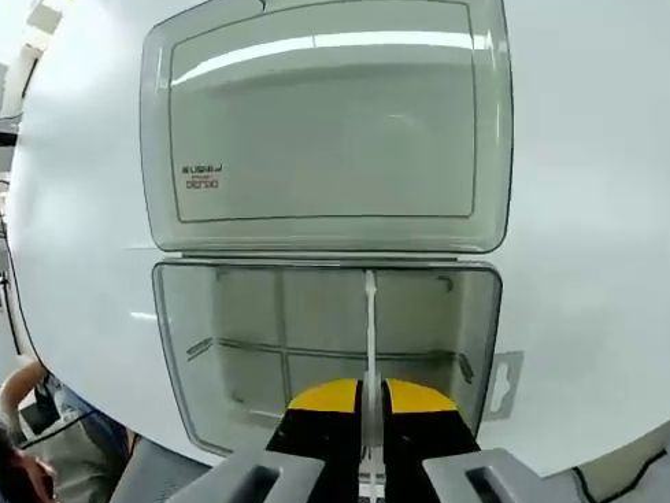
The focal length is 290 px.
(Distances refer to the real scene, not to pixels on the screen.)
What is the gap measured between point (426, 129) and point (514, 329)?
12.1 cm

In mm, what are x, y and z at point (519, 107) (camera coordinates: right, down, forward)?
(106, -85, 128)

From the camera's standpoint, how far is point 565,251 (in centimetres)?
12.9

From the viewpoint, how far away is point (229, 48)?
0.307 ft

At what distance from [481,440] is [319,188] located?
0.19m

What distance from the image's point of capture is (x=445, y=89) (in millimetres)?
89

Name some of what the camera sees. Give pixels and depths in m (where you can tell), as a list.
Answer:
- open box [326,357]: 0.158 m
- tabletop [614,192]

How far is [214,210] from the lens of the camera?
0.12 meters

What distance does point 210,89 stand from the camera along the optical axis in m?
0.10

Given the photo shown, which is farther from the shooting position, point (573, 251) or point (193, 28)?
point (573, 251)

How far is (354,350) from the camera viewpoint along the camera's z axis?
155 mm

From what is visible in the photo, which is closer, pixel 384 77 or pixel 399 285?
pixel 384 77

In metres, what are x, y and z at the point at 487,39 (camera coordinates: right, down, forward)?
(0.056, -0.082, 0.076)

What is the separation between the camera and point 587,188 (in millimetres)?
123

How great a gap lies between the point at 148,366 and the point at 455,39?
288mm

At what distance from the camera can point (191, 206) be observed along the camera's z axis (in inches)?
4.89

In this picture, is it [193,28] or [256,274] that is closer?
[193,28]

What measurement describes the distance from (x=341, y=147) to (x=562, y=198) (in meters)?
0.13
